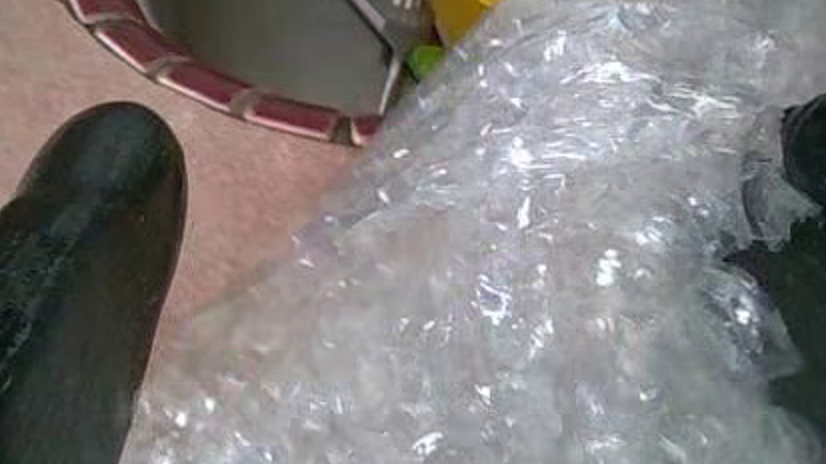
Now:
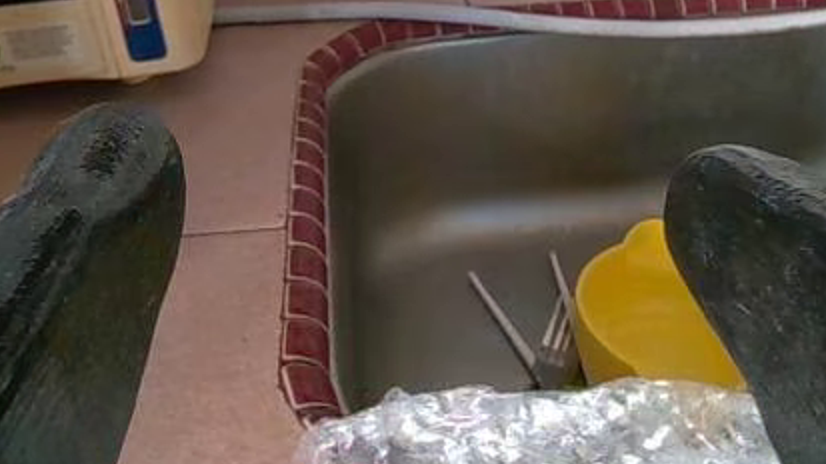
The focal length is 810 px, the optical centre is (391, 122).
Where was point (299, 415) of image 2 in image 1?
[90, 28]
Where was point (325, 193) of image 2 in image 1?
out of view
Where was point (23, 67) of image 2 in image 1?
out of view
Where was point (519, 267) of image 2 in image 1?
out of view
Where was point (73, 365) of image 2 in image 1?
on the gripper
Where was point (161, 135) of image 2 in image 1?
on the gripper
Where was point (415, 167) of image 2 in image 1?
out of view
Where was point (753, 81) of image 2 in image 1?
out of view
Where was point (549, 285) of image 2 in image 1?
out of view
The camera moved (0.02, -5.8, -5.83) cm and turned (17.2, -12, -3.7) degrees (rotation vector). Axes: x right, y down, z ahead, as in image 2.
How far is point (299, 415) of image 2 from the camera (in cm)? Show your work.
Match in image 1: (90, 28)
Lens distortion: small
With the camera's turn undone = (90, 28) rotated by (-17.2, 12, 3.7) degrees = (270, 259)
Shift in y = 259 − 415 = -156 px
Pixels from centre = 259 − 122 = 137 px
Depth = (focal length × move down − pixels from centre × move ahead) ÷ shift = (810 × (-5.8) − 137 × (-5.83)) ÷ (-156) = (-4698 − (-798.71)) ÷ (-156) = -3899.29 ÷ (-156) = 25.0 cm
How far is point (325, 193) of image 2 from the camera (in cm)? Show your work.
Match in image 1: out of view, so can't triangulate
Estimated depth ≈ 36.3 cm
